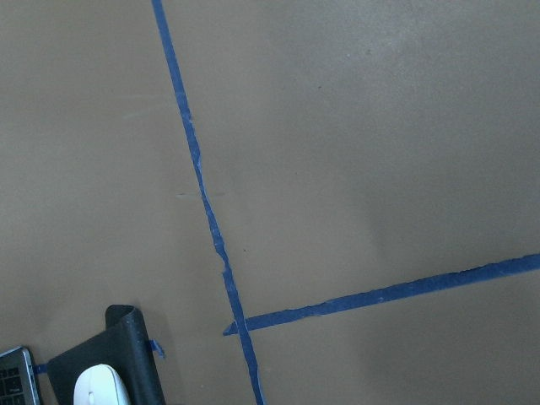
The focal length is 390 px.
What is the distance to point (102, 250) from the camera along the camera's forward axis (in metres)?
0.373

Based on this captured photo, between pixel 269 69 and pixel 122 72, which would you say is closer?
pixel 269 69

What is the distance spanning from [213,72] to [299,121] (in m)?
0.089

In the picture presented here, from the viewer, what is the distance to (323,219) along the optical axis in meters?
0.291

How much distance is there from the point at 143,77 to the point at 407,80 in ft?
0.750

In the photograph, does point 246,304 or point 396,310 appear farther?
point 246,304

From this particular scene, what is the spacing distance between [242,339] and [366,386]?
0.101 meters

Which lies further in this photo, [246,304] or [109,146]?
[109,146]

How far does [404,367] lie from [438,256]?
0.080 metres

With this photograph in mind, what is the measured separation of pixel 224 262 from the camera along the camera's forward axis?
1.058ft

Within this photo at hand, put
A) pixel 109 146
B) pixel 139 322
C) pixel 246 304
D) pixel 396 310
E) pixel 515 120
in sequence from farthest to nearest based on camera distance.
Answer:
pixel 109 146 → pixel 139 322 → pixel 246 304 → pixel 396 310 → pixel 515 120

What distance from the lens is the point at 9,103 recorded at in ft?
1.392

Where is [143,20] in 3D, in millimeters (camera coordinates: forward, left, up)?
(355, 117, 165)

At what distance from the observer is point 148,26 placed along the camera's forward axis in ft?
1.157

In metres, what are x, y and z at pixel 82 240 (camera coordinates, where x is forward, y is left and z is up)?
(0.383, 0.185, -0.038)

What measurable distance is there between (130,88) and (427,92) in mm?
257

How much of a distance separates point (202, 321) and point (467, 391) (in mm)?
202

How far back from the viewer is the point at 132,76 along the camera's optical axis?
0.359 m

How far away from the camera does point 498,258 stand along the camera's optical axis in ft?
0.811

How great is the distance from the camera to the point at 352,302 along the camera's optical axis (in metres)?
0.282

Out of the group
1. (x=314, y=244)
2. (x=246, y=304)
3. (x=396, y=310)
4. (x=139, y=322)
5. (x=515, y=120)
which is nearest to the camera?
(x=515, y=120)

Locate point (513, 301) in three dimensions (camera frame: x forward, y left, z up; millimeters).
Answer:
(244, -152, -63)

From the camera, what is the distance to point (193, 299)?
33.3 centimetres
